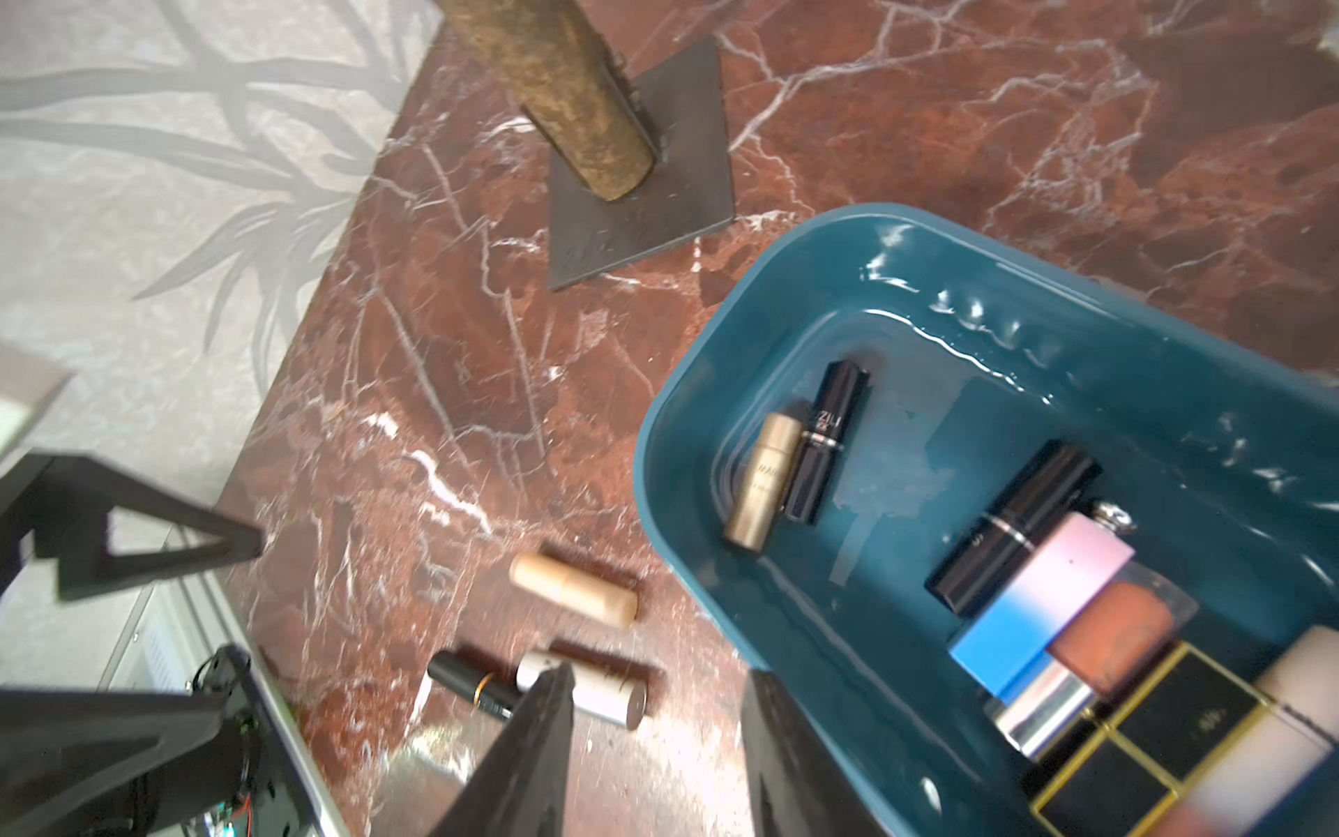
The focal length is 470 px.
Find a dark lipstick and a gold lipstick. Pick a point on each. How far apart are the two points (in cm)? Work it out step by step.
Dark lipstick: at (829, 441), depth ≈ 22.1 cm
Gold lipstick: at (764, 482), depth ≈ 23.1 cm
Difference in the image plane ≈ 3.4 cm
Depth difference = 23.1 - 22.1 = 1.0 cm
Distance = √(difference in the image plane² + depth difference²) = √(3.4² + 1.0²) = 3.5 cm
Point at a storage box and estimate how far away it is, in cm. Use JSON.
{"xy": [652, 464], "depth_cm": 21.9}
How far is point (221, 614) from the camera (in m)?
0.477
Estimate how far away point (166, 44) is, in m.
0.427
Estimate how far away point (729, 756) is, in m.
0.234
